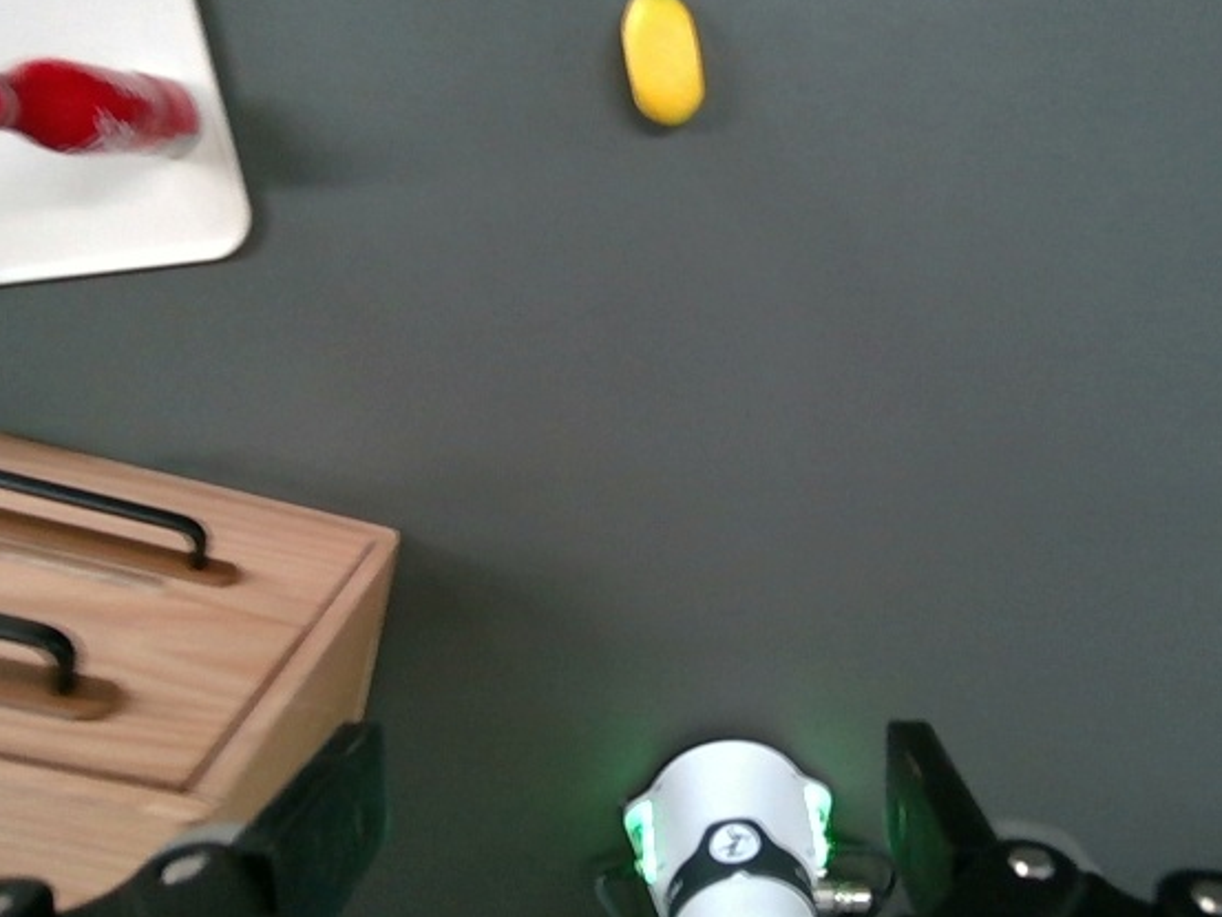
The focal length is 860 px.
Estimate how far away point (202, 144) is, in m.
0.58
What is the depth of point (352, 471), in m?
0.66
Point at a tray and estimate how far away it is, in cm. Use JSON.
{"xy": [96, 224], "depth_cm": 59.1}
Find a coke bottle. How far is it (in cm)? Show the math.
Pixel: (74, 107)
Opposite edges: (82, 65), (82, 153)
Apparent span = 153 − 65 = 88 px
Real span ≈ 4.7 cm
Depth = focal length × real span ÷ apparent span = 860 × 4.7 ÷ 88 = 45.9 cm
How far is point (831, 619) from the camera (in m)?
0.73
